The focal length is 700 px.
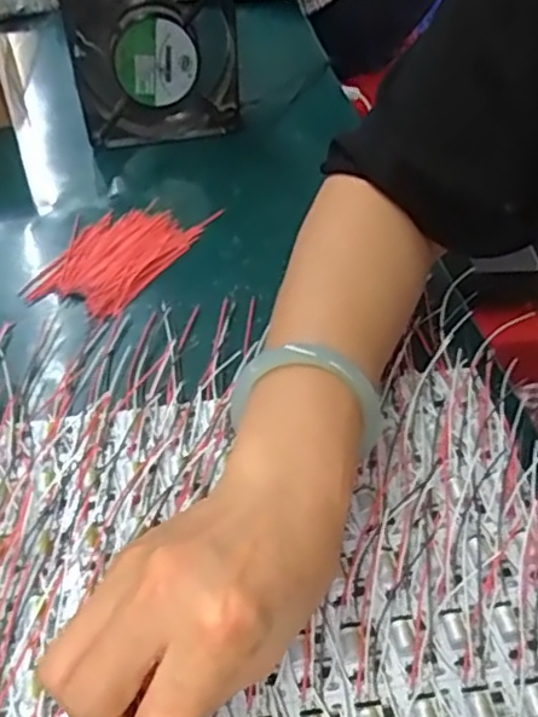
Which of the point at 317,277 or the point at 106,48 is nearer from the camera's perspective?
the point at 317,277

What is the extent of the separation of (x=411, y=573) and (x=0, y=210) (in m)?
0.412

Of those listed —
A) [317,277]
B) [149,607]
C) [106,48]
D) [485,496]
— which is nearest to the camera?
[149,607]

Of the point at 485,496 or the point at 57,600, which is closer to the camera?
the point at 57,600

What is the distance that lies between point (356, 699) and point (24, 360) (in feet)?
0.875

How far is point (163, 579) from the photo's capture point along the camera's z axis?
21.7 cm

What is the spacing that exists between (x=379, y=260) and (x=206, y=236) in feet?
0.551

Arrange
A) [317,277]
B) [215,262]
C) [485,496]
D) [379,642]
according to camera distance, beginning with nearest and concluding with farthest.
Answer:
[379,642]
[485,496]
[317,277]
[215,262]

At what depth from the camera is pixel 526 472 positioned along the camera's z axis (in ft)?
1.132

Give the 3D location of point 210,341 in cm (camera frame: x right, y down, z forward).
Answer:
(-3.5, -0.8, 42.5)

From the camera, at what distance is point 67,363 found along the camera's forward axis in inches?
16.25

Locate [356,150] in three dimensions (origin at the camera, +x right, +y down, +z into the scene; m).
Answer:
(0.044, -0.104, 0.387)

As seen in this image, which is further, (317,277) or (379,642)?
(317,277)

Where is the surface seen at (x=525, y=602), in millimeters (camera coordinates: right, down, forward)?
(112, 107, 298)

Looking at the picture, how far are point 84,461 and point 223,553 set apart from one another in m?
0.149

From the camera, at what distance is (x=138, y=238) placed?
1.612 ft

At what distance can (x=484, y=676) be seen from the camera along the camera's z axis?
0.278 meters

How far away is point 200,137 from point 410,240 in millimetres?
275

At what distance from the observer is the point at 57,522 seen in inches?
12.95

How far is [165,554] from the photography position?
22.7cm

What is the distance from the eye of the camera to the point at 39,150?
1.868 ft

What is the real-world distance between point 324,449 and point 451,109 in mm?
172

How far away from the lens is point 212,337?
428 mm
